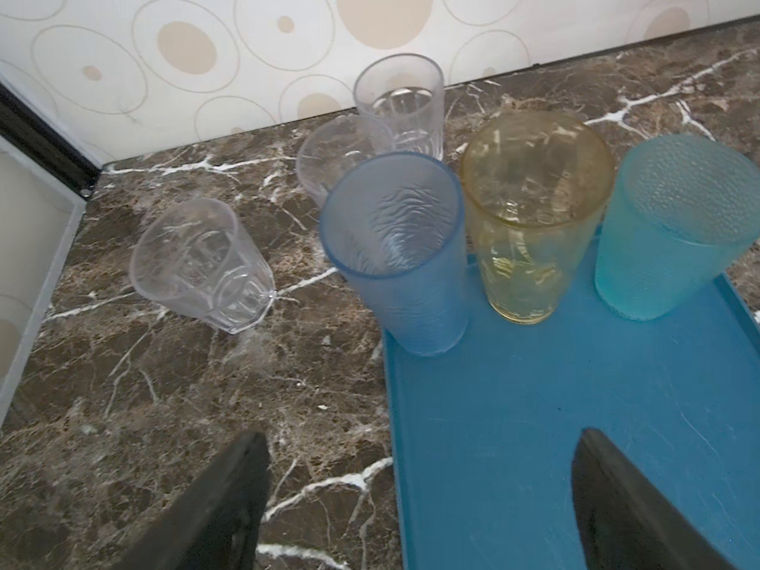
To reach the frosted blue tumbler at column 713, row 206, the hand has to go right.
The approach-axis offset between the TCP and the tray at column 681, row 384 is 0.143 m.
Relative to my fingers, the tray is on my right.
Measured along the approach axis, the fingertips are short of the frosted blue tumbler at column 713, row 206 by 0.163 m.
